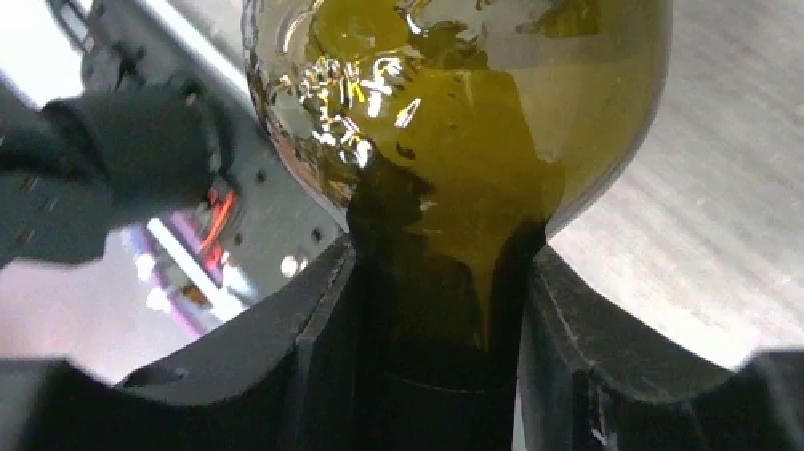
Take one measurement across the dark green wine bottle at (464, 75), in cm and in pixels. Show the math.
Real size: about 6.2 cm
Edges: (249, 69), (662, 82)
Size in the image = sqrt((662 - 249)^2 + (82 - 69)^2) = 413 px
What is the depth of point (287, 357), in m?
0.08
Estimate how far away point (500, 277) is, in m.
0.11
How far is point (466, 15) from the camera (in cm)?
9.0
